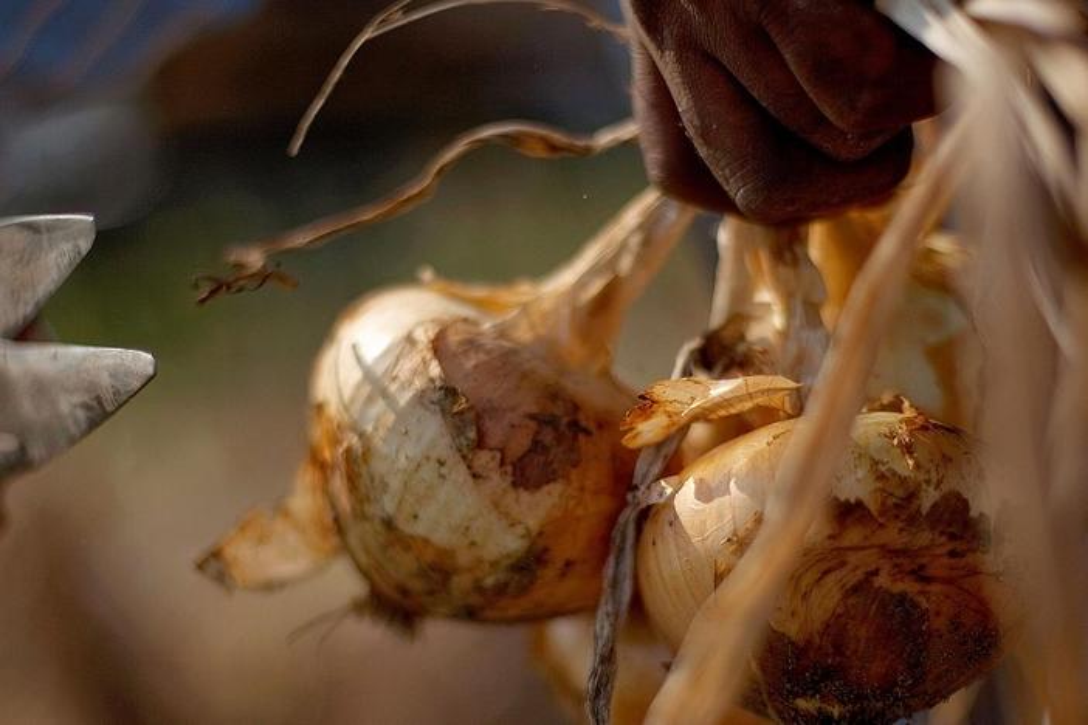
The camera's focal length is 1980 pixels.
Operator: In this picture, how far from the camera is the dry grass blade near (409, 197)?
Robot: Approx. 49.3 cm
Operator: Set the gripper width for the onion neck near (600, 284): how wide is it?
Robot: Approx. 1.9 cm
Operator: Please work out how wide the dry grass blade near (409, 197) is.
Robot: Approx. 0.6 cm
